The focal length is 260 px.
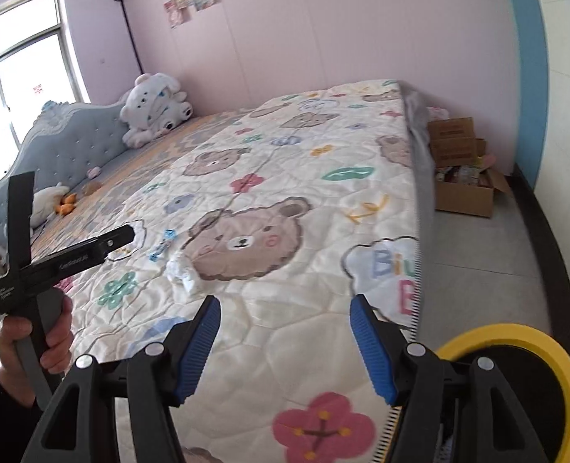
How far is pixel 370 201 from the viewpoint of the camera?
1.337 feet

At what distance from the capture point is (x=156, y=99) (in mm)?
1719

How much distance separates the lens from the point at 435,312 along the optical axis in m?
0.786

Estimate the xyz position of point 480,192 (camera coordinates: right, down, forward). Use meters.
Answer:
(1.012, -0.205, 1.025)

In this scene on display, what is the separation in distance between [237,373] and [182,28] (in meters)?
2.328

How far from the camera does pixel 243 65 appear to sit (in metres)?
1.547

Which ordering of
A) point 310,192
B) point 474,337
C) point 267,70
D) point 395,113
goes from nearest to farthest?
point 474,337 < point 310,192 < point 395,113 < point 267,70

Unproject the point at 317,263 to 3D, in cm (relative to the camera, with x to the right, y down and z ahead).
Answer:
(4.2, 4.2, 32.7)

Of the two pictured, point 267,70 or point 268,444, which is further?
point 267,70

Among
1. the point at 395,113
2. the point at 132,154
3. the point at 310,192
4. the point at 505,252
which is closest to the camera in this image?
the point at 310,192

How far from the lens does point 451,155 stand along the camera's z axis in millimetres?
1090

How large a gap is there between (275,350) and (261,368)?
0.077 ft

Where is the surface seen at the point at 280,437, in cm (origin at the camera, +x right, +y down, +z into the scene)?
(-0.4, 18.1, 17.0)

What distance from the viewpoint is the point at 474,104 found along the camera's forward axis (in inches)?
40.51

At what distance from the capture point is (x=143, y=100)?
166.1 cm

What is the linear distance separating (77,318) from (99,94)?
2309mm

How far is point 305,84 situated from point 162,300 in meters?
1.587

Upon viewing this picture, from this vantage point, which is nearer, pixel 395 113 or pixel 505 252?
pixel 395 113

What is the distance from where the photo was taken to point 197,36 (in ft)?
4.874

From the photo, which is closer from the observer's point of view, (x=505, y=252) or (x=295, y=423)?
(x=295, y=423)

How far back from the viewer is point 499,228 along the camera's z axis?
96.3 cm

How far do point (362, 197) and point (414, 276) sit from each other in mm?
185

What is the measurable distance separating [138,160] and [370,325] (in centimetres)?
169.8
